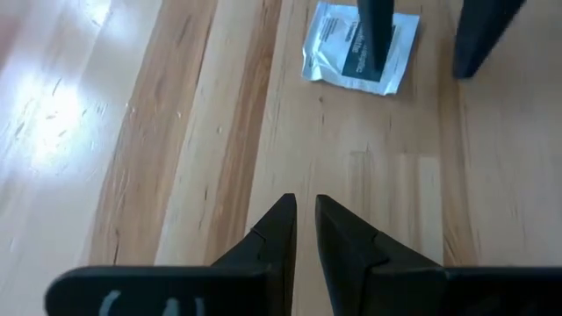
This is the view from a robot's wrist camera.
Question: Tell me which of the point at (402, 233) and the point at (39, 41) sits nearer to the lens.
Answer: In the comparison between the point at (402, 233) and the point at (39, 41), the closer to the camera is the point at (402, 233).

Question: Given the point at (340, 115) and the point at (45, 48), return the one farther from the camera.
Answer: Between the point at (45, 48) and the point at (340, 115), the one that lies farther from the camera is the point at (45, 48).

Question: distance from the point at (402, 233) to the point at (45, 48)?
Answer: Going straight from the point at (402, 233) to the point at (45, 48) covers 269mm.

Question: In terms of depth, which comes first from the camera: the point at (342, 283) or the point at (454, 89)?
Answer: The nearer to the camera, of the point at (342, 283) and the point at (454, 89), is the point at (342, 283).

